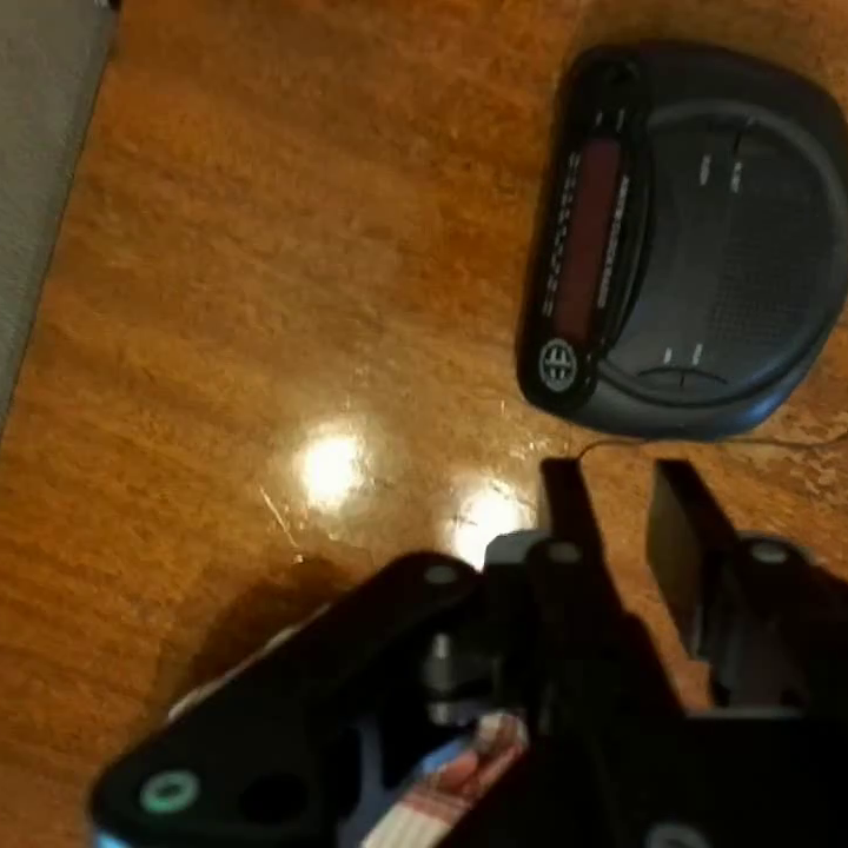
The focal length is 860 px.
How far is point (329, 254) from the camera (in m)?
0.338
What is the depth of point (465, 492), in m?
0.369
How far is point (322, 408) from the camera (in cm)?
35.7
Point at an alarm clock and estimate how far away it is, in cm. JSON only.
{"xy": [747, 246], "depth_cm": 29.0}
